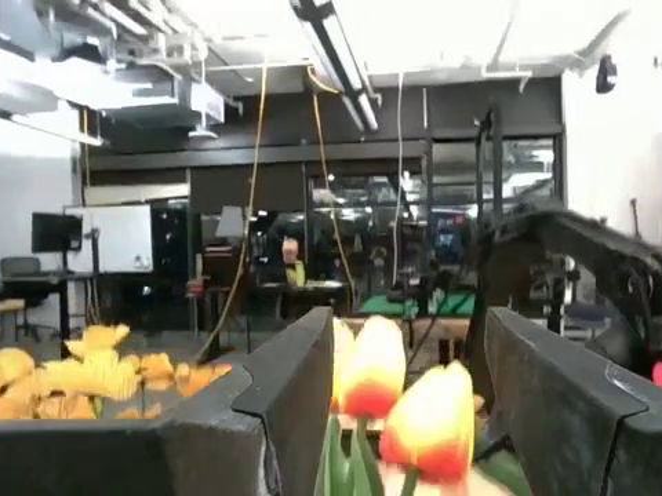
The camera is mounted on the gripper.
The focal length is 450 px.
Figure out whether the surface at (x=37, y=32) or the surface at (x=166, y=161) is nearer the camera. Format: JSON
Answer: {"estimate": "surface at (x=37, y=32)"}
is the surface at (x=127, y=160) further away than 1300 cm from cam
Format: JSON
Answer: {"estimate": false}
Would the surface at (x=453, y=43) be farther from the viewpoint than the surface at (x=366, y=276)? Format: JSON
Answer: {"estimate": false}
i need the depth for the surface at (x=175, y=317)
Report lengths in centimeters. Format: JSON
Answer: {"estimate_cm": 518}
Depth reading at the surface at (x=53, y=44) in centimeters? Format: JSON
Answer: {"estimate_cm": 344}
